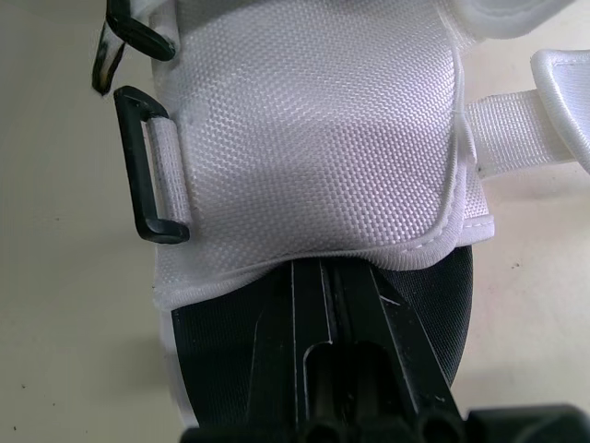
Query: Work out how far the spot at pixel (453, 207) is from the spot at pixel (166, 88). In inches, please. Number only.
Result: 3.1
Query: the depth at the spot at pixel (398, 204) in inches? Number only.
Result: 3.2
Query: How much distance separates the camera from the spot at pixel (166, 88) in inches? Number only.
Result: 3.7
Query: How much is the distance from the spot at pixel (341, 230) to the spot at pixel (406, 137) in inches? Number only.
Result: 1.2
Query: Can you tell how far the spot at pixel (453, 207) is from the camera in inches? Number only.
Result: 3.4
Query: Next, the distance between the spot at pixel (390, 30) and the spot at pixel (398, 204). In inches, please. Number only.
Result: 1.9
